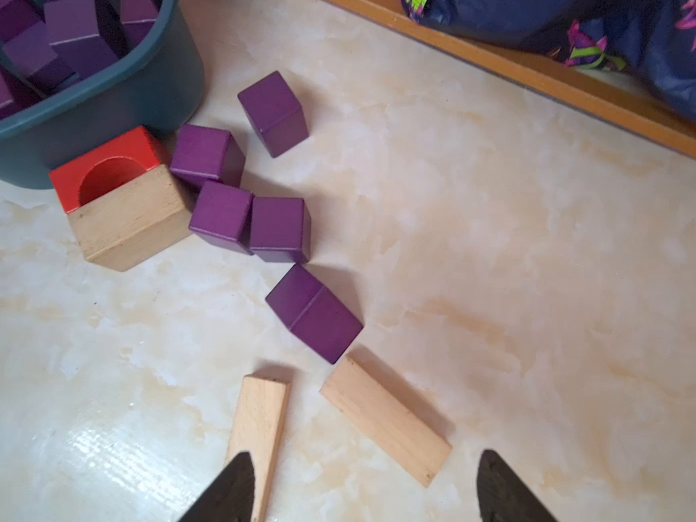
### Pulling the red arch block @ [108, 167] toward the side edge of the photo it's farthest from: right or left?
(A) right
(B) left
A

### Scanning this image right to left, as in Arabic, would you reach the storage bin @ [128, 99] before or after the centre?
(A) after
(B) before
A

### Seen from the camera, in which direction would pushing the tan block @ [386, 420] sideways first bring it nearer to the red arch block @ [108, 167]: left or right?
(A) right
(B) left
B

